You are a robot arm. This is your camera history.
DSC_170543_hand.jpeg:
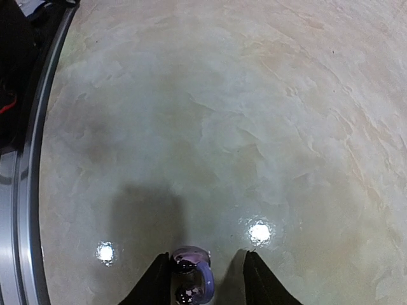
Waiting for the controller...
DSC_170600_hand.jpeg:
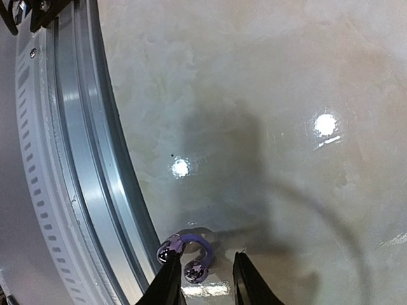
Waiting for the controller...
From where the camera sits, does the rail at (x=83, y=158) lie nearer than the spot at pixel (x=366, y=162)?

no

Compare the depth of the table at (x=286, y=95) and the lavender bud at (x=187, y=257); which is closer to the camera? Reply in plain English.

Of the table at (x=286, y=95) and the lavender bud at (x=187, y=257), nearest the camera position is the table.

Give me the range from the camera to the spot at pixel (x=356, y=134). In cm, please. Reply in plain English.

The image puts the spot at pixel (x=356, y=134) at a depth of 8.1 centimeters.

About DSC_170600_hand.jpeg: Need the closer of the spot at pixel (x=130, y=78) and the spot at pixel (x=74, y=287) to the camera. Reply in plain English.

From the camera's viewpoint, the closer of the spot at pixel (x=130, y=78) and the spot at pixel (x=74, y=287) is the spot at pixel (x=130, y=78).

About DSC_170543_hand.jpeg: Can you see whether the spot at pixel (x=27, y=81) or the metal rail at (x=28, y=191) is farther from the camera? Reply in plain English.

When the spot at pixel (x=27, y=81) and the metal rail at (x=28, y=191) are compared by camera distance, the farther is the spot at pixel (x=27, y=81).

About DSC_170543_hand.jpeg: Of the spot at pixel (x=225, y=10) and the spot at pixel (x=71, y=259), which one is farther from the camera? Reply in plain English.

Comparing the spot at pixel (x=71, y=259) with the spot at pixel (x=225, y=10), the object at greater depth is the spot at pixel (x=225, y=10).

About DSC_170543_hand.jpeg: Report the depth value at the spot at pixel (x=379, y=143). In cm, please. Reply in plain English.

The spot at pixel (x=379, y=143) lies at roughly 11.8 centimeters from the camera.

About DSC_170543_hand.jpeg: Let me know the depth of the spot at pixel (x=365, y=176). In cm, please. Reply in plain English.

From where the picture was taken, the spot at pixel (x=365, y=176) is about 11.0 centimeters away.

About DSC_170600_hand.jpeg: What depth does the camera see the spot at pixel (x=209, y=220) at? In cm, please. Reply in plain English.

In camera coordinates, the spot at pixel (x=209, y=220) has a depth of 10.6 centimeters.

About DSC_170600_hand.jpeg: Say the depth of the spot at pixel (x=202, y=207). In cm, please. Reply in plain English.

From where the picture was taken, the spot at pixel (x=202, y=207) is about 10.6 centimeters away.

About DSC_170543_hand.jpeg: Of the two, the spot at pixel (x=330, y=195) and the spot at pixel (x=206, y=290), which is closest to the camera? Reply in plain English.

Measured from the camera, the closer of the spot at pixel (x=330, y=195) and the spot at pixel (x=206, y=290) is the spot at pixel (x=206, y=290).

